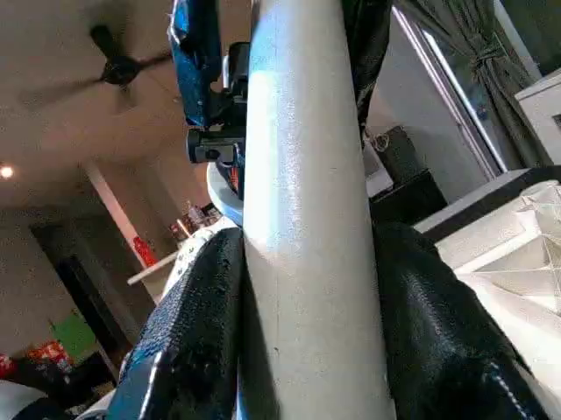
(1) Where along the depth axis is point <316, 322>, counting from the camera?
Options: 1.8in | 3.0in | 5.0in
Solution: 3.0in
